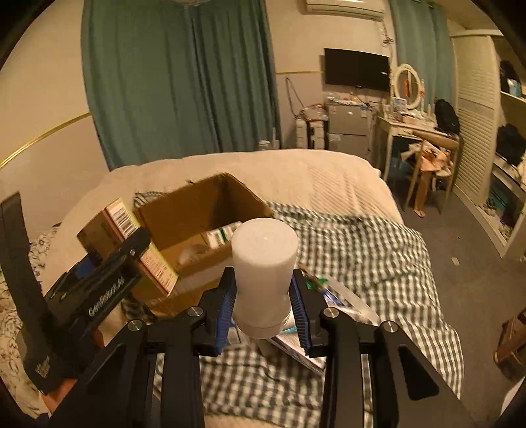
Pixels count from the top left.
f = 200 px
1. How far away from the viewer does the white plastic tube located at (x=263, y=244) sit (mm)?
96 millimetres
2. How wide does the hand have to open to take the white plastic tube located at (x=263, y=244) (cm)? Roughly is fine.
3 centimetres
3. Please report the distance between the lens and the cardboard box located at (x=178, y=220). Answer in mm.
489 millimetres
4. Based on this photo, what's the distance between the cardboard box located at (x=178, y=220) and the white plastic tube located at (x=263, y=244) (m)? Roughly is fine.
0.45 metres
